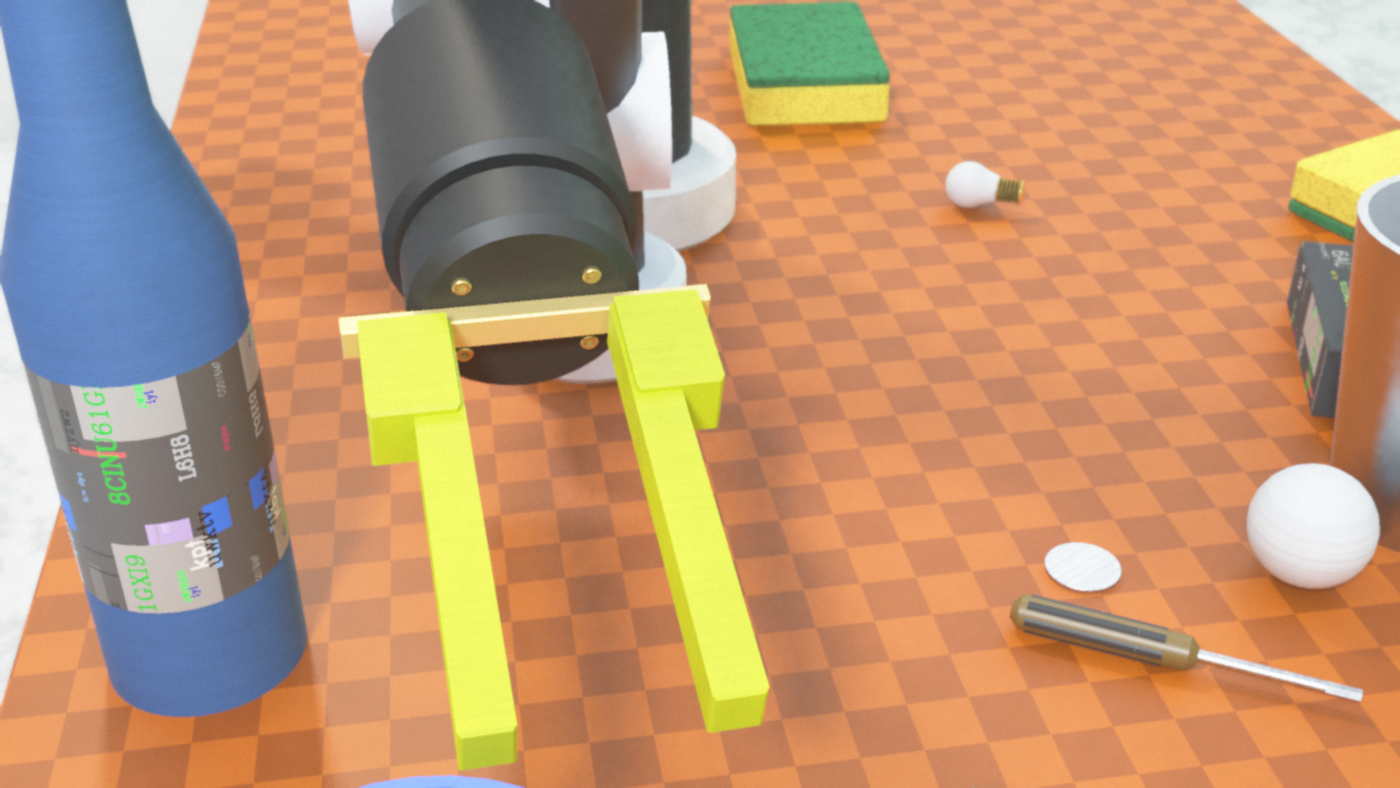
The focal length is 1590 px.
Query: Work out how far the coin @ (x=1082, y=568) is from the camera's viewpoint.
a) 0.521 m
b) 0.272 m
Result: a
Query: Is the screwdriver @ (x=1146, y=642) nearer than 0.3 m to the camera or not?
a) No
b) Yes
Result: a
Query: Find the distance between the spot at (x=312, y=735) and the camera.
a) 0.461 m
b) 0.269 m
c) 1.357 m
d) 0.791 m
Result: a
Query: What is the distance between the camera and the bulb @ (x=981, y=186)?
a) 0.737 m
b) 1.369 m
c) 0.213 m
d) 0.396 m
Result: a
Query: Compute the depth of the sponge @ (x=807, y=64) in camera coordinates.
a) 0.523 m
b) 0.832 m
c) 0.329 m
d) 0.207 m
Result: b
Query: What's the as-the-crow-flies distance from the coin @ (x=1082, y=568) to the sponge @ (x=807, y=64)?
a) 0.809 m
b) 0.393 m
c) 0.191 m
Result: b
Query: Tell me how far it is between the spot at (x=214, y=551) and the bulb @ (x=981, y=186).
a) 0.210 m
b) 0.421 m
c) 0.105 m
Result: b
